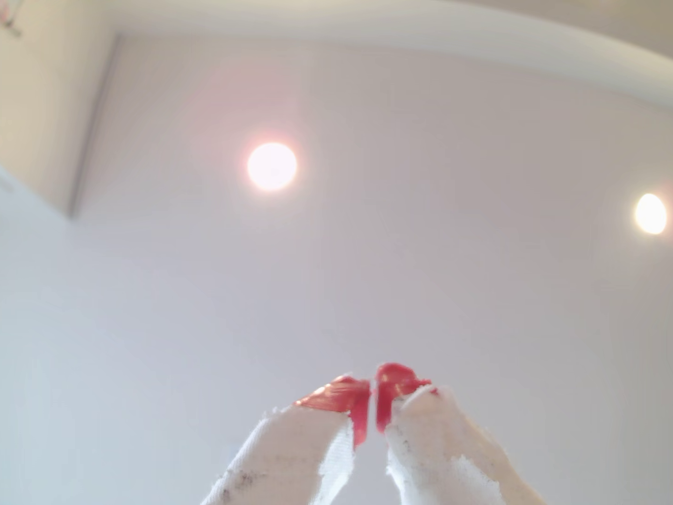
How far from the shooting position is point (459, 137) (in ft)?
3.645

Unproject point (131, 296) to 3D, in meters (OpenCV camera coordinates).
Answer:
(-0.390, 0.083, 1.042)

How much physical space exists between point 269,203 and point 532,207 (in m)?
0.514

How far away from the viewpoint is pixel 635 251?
3.561ft

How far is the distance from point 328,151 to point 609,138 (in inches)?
24.76

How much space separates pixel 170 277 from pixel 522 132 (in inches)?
29.91

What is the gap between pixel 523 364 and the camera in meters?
1.040

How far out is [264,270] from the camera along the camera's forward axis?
1.056m

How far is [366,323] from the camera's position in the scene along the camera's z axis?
1044mm

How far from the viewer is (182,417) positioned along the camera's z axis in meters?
1.008

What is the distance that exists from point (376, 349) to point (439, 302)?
0.146m

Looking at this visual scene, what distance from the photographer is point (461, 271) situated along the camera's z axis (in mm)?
1065

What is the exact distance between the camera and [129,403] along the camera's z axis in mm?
1009

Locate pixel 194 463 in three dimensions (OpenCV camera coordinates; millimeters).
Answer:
(-264, 396, 993)

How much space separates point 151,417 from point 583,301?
87.6 centimetres

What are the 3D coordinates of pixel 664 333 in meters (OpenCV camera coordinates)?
(0.722, 0.172, 1.058)

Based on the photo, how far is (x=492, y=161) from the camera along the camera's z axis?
110.6cm

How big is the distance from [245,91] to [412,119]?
34.0 cm
